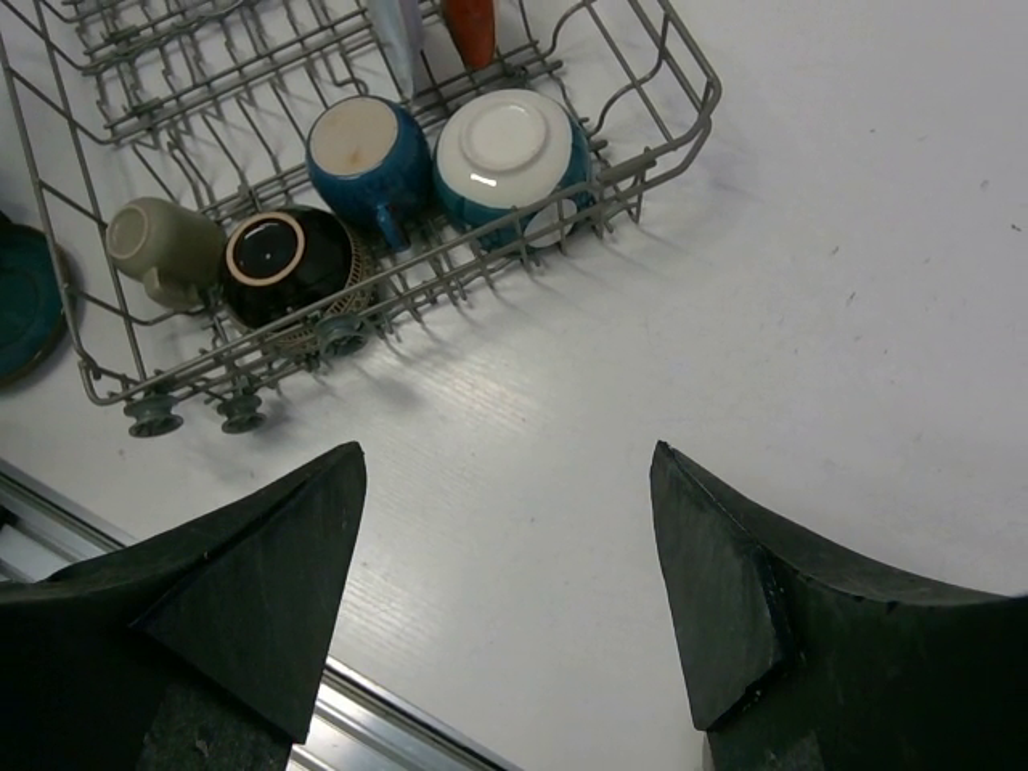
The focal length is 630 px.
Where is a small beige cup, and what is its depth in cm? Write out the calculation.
Pixel: (158, 241)
Edges: (145, 287), (184, 208)
Size in pixels = √((184 − 145)² + (287 − 208)²) = 88 px
Real size ≈ 6.4 cm
Depth = focal length × real size ÷ size in pixels = 630 × 6.4 ÷ 88 = 45.8 cm
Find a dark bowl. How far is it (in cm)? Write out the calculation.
Pixel: (294, 256)
Edges: (222, 287), (349, 229)
Size in pixels = √((349 − 222)² + (287 − 229)²) = 140 px
Real size ≈ 9.2 cm
Depth = focal length × real size ÷ size in pixels = 630 × 9.2 ÷ 140 = 41.4 cm
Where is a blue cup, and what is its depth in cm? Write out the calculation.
Pixel: (370, 159)
Edges: (312, 127), (429, 197)
Size in pixels = √((429 − 312)² + (197 − 127)²) = 136 px
Real size ≈ 9.0 cm
Depth = focal length × real size ÷ size in pixels = 630 × 9.0 ÷ 136 = 41.7 cm
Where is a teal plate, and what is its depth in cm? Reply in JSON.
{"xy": [34, 325], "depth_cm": 48.4}
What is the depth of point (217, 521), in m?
0.097
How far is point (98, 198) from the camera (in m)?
0.518
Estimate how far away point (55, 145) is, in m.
0.535
